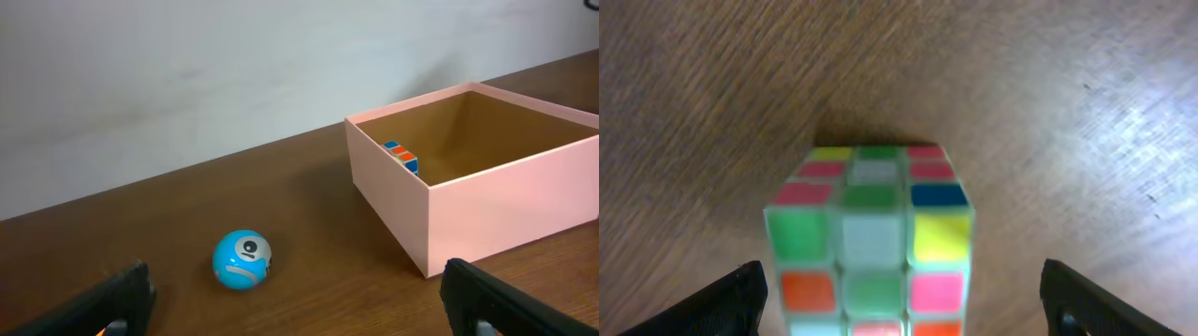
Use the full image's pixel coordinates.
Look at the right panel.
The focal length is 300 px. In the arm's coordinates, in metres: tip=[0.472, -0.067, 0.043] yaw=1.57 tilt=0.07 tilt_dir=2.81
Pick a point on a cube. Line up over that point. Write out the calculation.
Cube: pixel (872, 234)
Going straight down, the gripper lands at: (895, 277)
Error right in the image ~ -0.006 m
Error up in the image ~ 0.021 m
Image right, in the arm's axes = (cos(yaw), sin(yaw)) = (cos(1.57), sin(1.57)) = (0.001, 1.000)
Image up, in the arm's axes = (-sin(yaw), cos(yaw)) = (-1.000, 0.001)
Move = error right * image right + error up * image up = -0.006 * (0.001, 1.000) + 0.021 * (-1.000, 0.001) = (-0.021, -0.006) m
Target = tip + move = (0.472, -0.067) + (-0.021, -0.006) = (0.451, -0.073) m
Distance to move = sqrt((-0.021)**2 + (-0.006)**2) = 0.022 m
Already lined up (within 0.02 m)? 0.022 >= 0.02, so no
